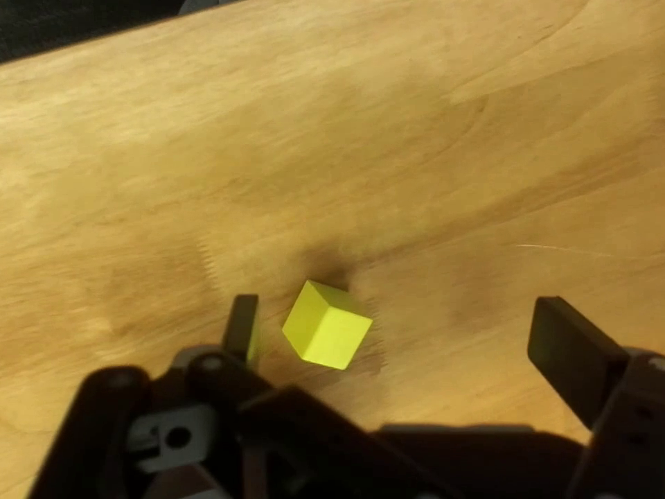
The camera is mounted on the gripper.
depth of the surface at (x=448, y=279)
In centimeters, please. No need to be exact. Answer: Its depth is about 31 centimeters.
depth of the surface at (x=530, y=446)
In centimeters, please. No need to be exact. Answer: Its depth is about 9 centimeters.
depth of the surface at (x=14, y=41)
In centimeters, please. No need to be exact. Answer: Its depth is about 88 centimeters.
